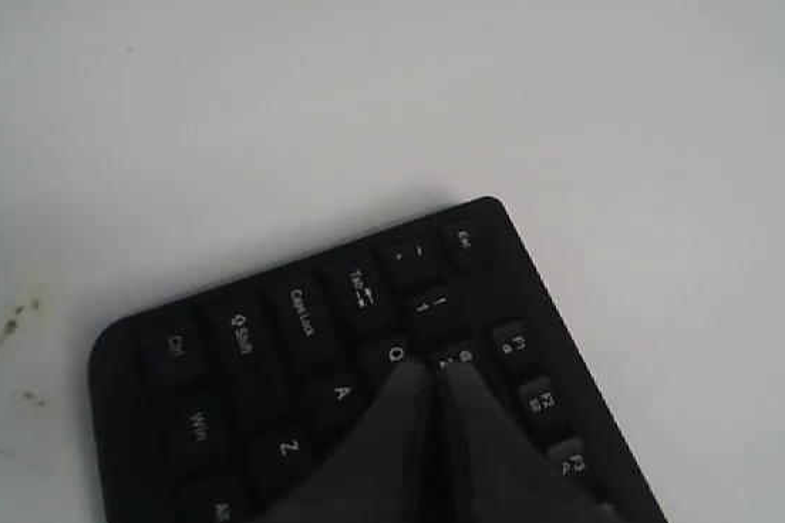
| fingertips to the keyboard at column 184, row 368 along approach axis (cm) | 8 |
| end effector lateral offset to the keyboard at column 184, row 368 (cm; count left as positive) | 7 |
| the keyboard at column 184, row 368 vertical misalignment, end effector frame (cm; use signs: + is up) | -3 |
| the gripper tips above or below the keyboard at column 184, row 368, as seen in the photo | below |
